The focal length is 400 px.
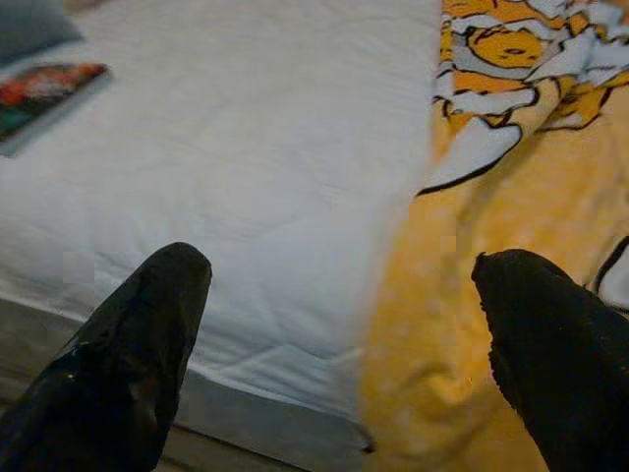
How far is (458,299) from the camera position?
273 millimetres

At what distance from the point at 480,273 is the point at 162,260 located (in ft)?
0.26

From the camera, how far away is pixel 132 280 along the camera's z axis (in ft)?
0.26

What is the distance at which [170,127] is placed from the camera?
461 mm

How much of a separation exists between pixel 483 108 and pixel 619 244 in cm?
20.8

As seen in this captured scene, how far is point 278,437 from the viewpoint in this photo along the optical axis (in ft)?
1.37

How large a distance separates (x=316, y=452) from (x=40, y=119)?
0.49 m

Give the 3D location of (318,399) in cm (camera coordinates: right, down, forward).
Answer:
(0.5, 13.9, 33.2)

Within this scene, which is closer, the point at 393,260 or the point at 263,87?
the point at 393,260

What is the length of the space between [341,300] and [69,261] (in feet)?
0.87

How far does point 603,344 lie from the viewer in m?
0.06

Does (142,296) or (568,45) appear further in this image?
(568,45)

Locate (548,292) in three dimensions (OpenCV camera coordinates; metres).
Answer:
(0.046, 0.011, 0.077)

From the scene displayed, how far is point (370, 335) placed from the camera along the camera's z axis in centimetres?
28.3

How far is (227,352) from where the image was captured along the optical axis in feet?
1.12

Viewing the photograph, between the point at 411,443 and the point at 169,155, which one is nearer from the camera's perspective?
the point at 411,443

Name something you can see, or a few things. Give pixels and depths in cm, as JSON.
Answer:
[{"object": "blanket", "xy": [521, 197], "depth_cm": 31.6}, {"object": "mattress", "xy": [257, 147], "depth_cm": 42.2}]

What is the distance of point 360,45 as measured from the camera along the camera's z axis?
600 millimetres
